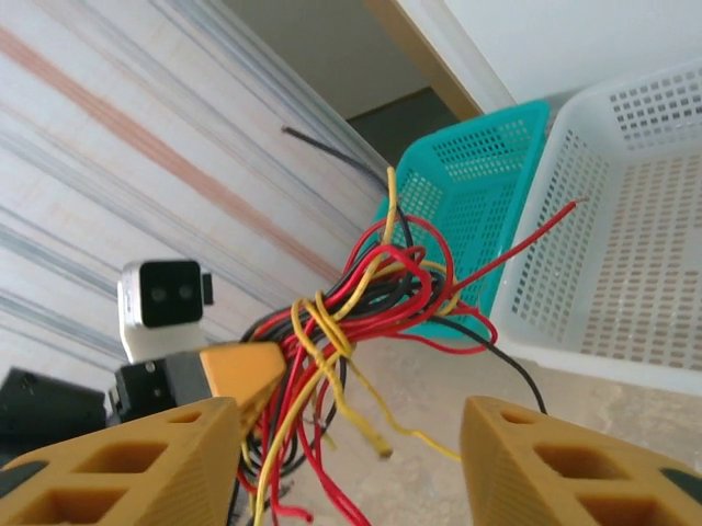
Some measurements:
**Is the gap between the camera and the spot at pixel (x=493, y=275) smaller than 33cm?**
no

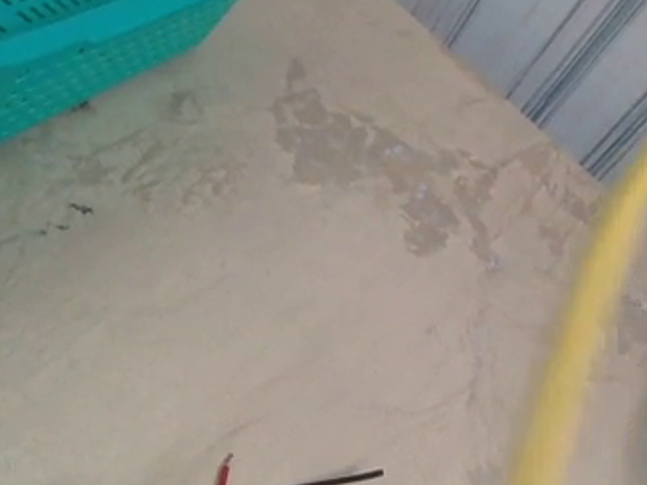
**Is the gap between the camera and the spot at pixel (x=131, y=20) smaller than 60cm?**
yes

